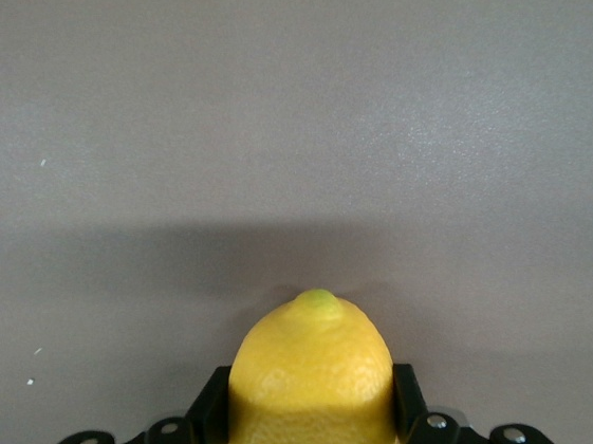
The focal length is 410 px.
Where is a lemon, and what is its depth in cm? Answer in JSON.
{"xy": [311, 417], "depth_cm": 12.2}
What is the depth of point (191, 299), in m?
0.174
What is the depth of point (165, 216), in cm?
17.1
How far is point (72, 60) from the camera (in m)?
0.165
